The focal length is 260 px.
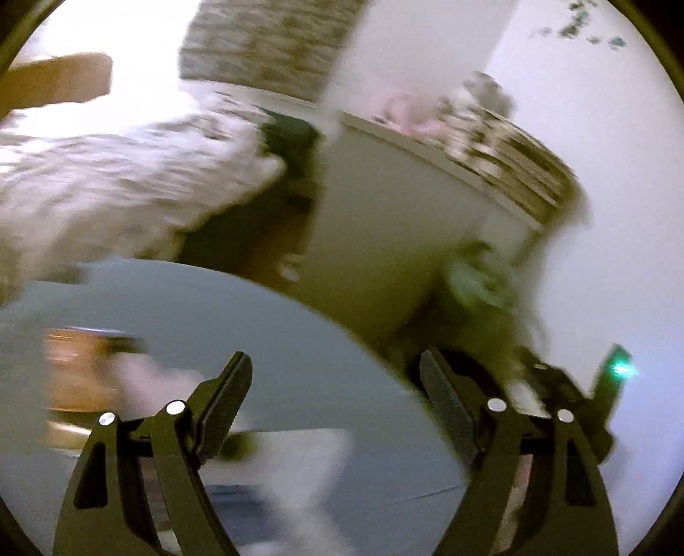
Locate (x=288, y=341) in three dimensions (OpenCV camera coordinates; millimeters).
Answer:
(-47, 54, 252)

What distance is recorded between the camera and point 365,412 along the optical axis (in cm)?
22.2

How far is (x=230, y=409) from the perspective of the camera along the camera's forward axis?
0.282 feet

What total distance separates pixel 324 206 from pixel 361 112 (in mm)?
1221

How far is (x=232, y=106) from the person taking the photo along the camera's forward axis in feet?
3.800

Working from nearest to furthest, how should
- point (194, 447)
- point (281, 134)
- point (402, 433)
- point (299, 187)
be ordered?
point (194, 447) < point (402, 433) < point (281, 134) < point (299, 187)

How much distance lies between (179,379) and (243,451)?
77 millimetres

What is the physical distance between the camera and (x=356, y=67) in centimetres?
122.6

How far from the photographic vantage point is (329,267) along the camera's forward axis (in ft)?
2.323

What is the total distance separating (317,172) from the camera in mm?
1663

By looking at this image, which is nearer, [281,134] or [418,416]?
[418,416]

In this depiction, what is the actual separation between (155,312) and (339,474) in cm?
21.7

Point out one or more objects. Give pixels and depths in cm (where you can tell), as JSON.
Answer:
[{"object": "green light", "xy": [616, 367]}, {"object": "round grey-blue table", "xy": [299, 334], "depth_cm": 26.3}]

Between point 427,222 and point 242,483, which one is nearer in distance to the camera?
point 242,483

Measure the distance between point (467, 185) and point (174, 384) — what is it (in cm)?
64.4

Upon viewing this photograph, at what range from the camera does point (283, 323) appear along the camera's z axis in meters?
0.266

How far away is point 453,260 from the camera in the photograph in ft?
1.907

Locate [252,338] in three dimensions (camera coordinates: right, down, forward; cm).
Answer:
(-8.0, 4.9, 23.7)
